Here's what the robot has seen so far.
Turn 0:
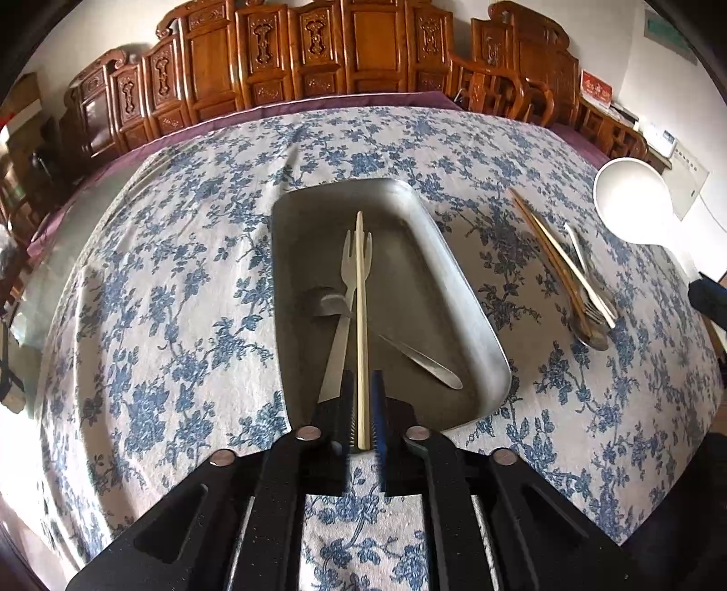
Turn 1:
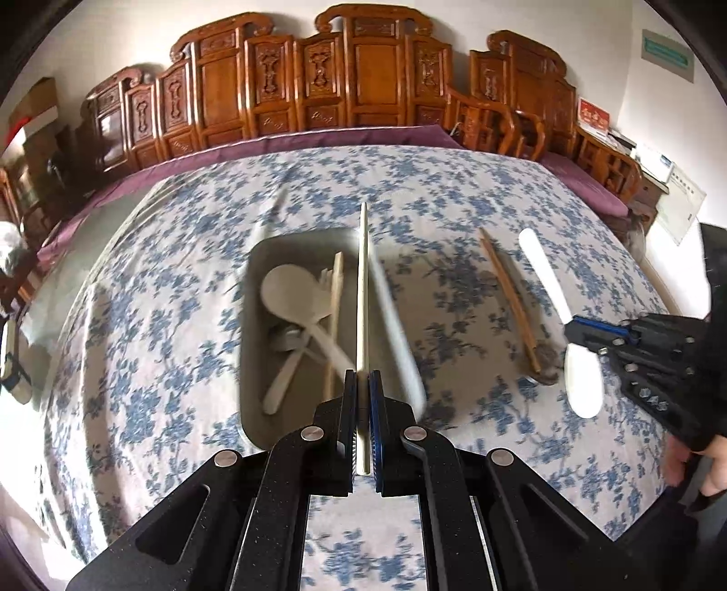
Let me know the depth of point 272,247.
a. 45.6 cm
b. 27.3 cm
b.
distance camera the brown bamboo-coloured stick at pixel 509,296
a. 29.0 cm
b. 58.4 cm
a.
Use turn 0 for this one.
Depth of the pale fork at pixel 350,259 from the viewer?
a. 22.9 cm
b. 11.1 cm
a.
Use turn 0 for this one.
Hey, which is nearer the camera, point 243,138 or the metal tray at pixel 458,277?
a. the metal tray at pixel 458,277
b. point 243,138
a.
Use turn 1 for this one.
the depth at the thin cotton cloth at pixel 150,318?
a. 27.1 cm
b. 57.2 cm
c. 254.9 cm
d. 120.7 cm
a.
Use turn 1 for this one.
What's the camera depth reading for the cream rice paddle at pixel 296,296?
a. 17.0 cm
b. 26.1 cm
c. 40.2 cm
b.
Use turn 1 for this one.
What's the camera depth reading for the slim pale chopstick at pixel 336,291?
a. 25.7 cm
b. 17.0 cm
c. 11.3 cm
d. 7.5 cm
a.
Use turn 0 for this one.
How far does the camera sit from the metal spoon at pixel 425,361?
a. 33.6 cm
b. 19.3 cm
b.
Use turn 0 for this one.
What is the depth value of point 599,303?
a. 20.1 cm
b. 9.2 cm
a.
